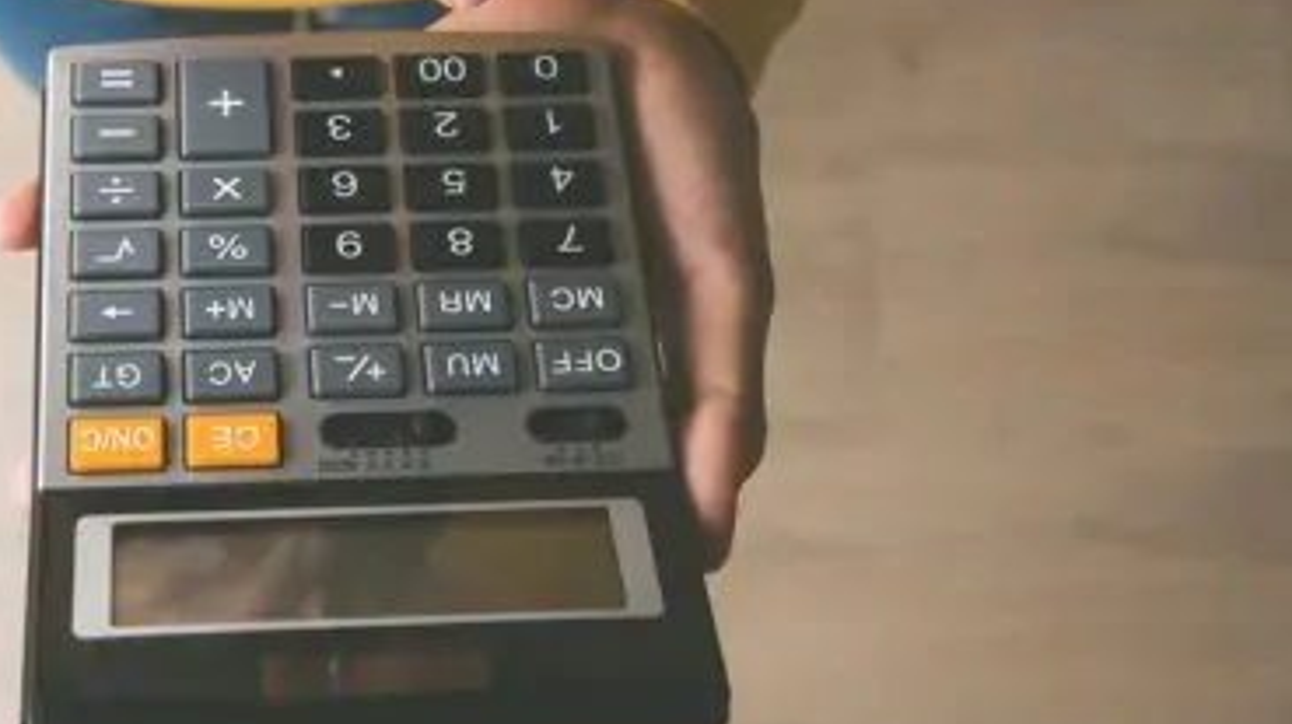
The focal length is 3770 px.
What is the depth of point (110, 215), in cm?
78.1
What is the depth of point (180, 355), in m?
0.758
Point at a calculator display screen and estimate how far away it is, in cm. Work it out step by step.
Location: (365, 568)
Edge pixels: (110, 575), (617, 561)
Size in the image = sqrt((617 - 110)^2 + (575 - 561)^2) = 507 px
Actual size ≈ 9.8 cm
Depth = focal length * actual size / size in the image = 3770 * 9.8 / 507 = 72.9 cm
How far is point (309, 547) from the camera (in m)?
0.731
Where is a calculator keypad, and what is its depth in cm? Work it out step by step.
Location: (344, 260)
Edge pixels: (50, 239), (638, 281)
Size in the image = sqrt((638 - 50)^2 + (281 - 239)^2) = 589 px
Actual size ≈ 12.1 cm
Depth = focal length * actual size / size in the image = 3770 * 12.1 / 589 = 77.4 cm
